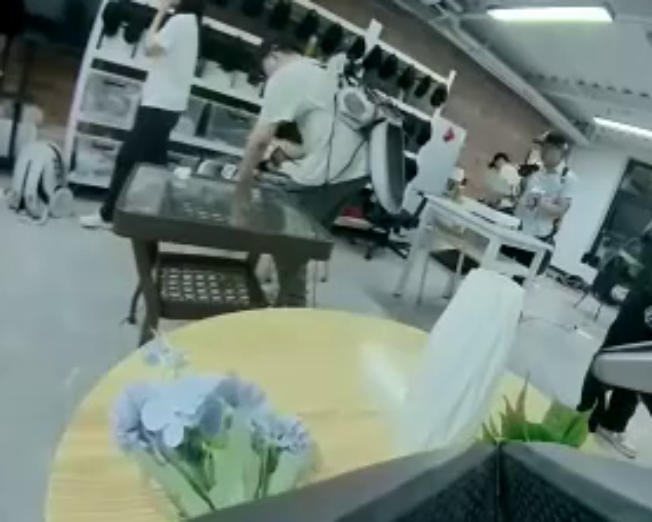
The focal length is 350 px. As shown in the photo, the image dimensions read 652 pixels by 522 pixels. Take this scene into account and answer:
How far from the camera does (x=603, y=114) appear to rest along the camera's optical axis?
3.480 metres

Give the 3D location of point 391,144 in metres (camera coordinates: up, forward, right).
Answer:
(0.564, 1.686, 0.289)

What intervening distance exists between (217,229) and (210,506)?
0.893 m

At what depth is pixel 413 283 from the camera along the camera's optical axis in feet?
9.013

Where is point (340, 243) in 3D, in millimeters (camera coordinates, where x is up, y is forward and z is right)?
(164, 3437, 125)

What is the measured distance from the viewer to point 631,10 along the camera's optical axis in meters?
1.632

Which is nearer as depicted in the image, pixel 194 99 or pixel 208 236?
pixel 208 236

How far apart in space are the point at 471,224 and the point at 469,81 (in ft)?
9.852

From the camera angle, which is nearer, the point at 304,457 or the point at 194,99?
the point at 304,457

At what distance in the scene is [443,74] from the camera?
3.847 metres

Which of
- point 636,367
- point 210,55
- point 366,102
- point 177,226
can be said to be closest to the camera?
point 636,367

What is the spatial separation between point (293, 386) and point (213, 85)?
2.875m

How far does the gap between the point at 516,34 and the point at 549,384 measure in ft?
12.733

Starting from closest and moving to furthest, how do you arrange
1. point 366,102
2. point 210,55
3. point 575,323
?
point 366,102 → point 210,55 → point 575,323

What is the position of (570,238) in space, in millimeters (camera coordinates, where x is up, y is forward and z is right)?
(340, 4088, 3284)

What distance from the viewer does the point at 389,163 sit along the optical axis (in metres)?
1.689

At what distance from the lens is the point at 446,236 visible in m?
2.220

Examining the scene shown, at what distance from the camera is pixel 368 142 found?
5.657ft

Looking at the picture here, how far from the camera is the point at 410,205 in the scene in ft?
11.934

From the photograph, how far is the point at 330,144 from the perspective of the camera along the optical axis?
1.692 m

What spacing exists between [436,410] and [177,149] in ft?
9.847

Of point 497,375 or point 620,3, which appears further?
point 620,3

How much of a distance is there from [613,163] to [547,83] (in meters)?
1.466
